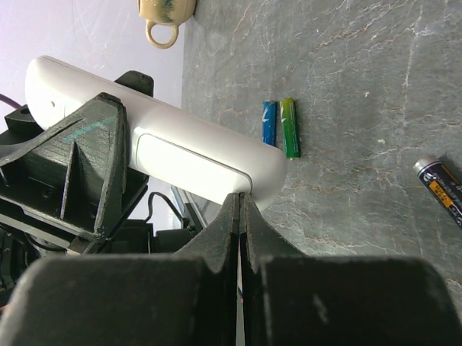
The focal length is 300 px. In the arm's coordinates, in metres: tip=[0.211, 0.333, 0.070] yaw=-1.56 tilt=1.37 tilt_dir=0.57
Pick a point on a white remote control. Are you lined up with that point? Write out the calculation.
White remote control: at (192, 153)
Going straight down, the gripper lands at: (275, 199)
Gap right in the picture ≈ 0.001 m
Gap up in the picture ≈ 0.022 m
Picture right, in the arm's axes = (cos(yaw), sin(yaw)) = (cos(-1.56), sin(-1.56)) = (0.011, -1.000)
Picture up, in the arm's axes = (-sin(yaw), cos(yaw)) = (1.000, 0.011)
Move = gap right * picture right + gap up * picture up = 0.001 * (0.011, -1.000) + 0.022 * (1.000, 0.011) = (0.022, -0.001) m
Goal = tip + move = (0.211, 0.333) + (0.022, -0.001) = (0.233, 0.332) m
Length of the move = sqrt(0.022^2 + (-0.001)^2) = 0.022 m
Lined up (within 0.02 m)? 0.022 >= 0.02, so no
